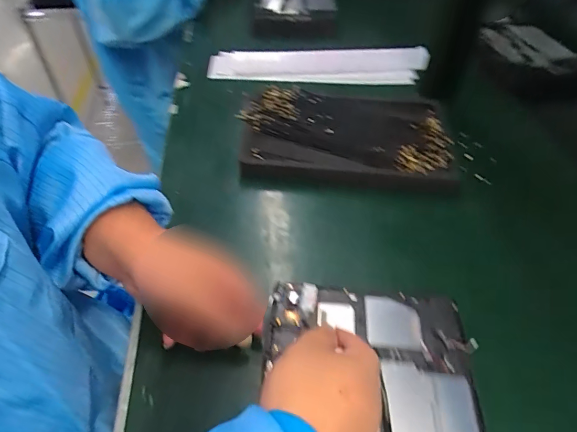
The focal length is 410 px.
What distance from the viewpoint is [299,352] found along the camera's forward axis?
237 mm

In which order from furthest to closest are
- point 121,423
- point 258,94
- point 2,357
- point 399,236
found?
point 258,94 → point 399,236 → point 121,423 → point 2,357

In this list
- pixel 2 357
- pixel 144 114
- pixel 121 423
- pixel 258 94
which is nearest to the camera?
pixel 2 357

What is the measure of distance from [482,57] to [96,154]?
1.766ft

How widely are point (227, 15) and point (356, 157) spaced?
44.1 centimetres

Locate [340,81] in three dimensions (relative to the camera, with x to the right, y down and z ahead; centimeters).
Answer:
(7.6, -19.7, 59.5)

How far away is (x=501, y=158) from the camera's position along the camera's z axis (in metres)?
0.644

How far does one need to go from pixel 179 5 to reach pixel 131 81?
0.241 metres

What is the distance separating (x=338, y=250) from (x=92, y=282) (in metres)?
0.222

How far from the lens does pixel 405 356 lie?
303 millimetres

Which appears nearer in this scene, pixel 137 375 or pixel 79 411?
pixel 79 411

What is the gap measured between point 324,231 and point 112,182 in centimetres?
20.1

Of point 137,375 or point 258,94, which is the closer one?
point 137,375

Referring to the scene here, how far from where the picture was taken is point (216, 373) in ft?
1.060

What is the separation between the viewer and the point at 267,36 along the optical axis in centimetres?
68.0

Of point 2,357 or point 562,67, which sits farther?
point 562,67

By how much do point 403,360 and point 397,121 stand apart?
0.982 feet

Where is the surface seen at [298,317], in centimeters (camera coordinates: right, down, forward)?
(0.8, 8.0, 32.1)

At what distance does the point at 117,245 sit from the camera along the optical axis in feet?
0.970

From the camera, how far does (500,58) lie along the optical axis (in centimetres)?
57.8

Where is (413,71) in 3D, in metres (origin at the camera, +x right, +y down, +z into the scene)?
(0.184, -0.214, 0.602)

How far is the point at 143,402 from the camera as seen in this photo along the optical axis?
0.995ft

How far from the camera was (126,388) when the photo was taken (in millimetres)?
309
